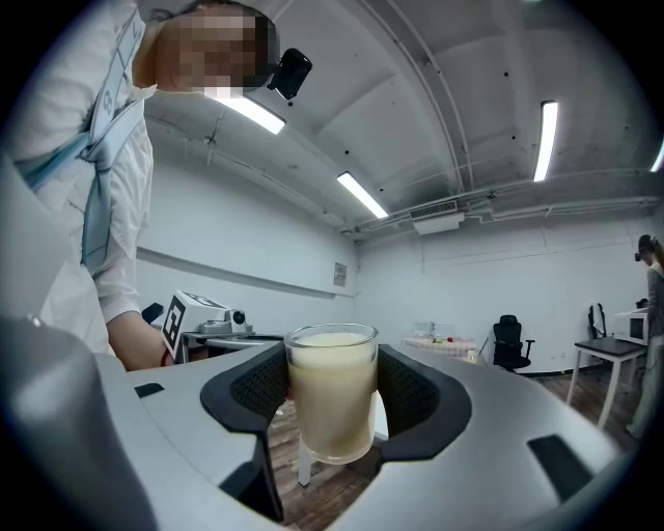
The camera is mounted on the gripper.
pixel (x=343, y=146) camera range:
206.7 centimeters.
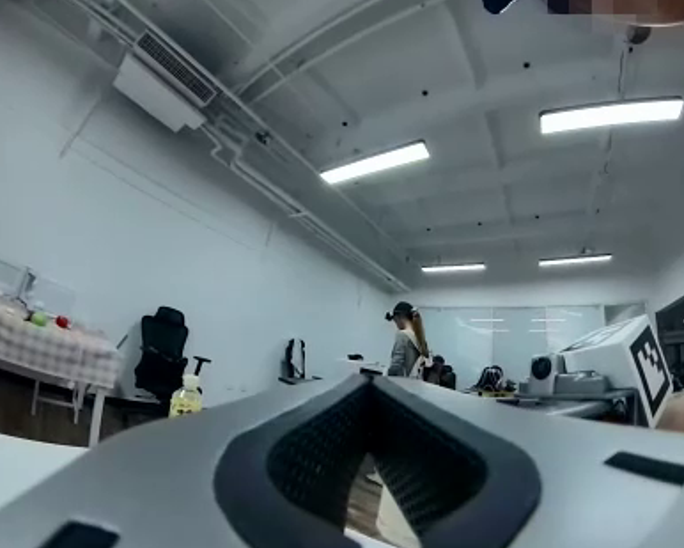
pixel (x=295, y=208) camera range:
359.4 centimeters.
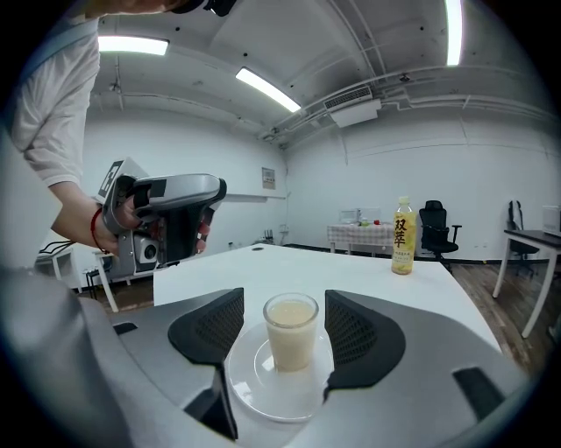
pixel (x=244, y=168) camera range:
286.3 centimeters.
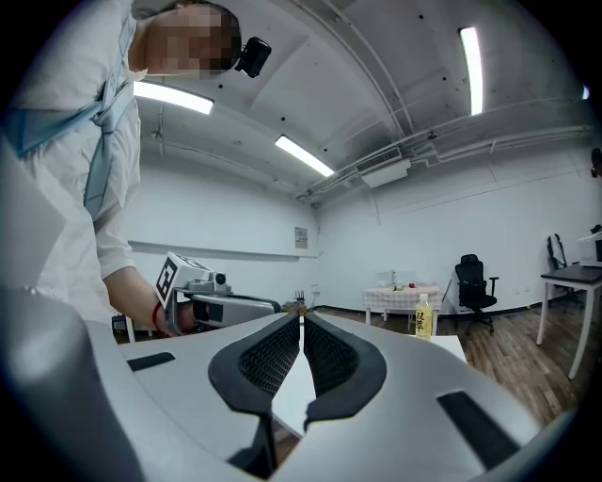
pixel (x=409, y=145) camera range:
200.0 centimeters.
